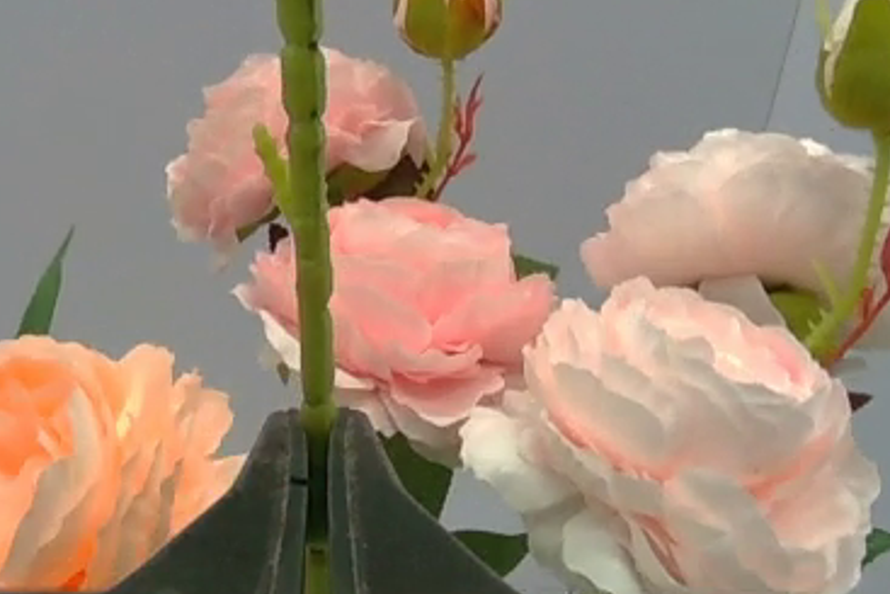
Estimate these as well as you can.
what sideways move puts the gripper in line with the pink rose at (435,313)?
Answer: right 2.5cm
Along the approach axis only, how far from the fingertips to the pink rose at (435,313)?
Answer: around 5.6cm
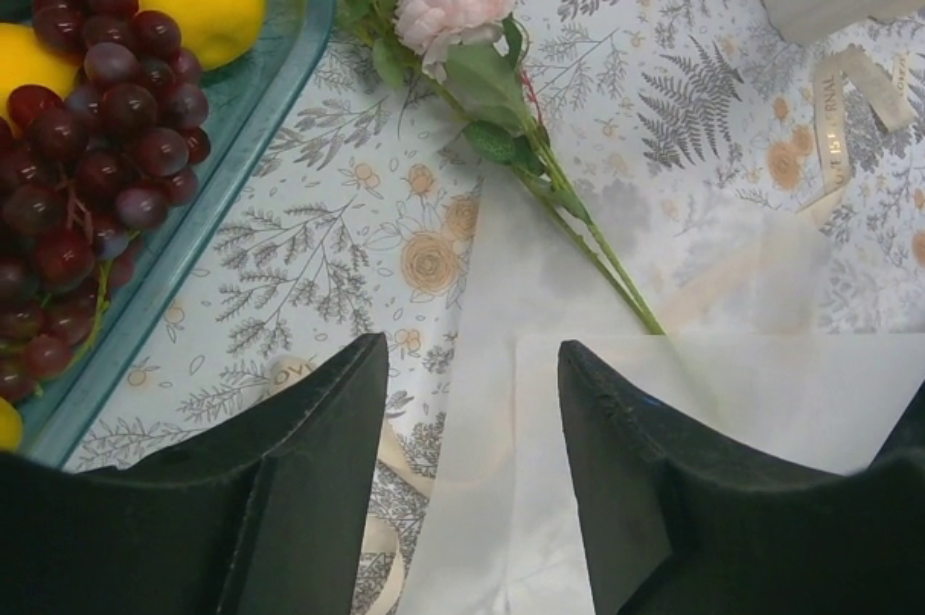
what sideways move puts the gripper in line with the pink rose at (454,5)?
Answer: left 1.2cm
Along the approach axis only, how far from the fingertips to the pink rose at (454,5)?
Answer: around 24.9cm
